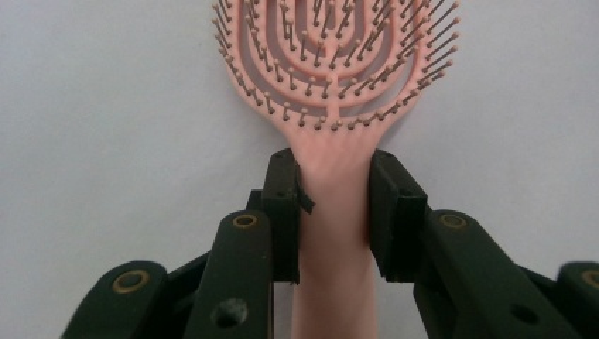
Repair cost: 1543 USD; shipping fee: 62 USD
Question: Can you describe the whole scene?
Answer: A pink item with a bristled, looped head lies against a plain pale grey surface. Two black gripper fingers reach in from the lower part of the view, one on each side of its handle.

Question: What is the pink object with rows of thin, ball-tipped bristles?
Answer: A hairbrush

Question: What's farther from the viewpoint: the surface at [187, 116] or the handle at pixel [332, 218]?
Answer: I'd go with the surface at [187, 116].

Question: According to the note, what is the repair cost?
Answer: The repair cost is 1543 USD.

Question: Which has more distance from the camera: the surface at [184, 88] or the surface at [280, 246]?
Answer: The surface at [184, 88] is the farther one.

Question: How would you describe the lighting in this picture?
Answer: The lighting is soft and rather dim, with only faint shadows.

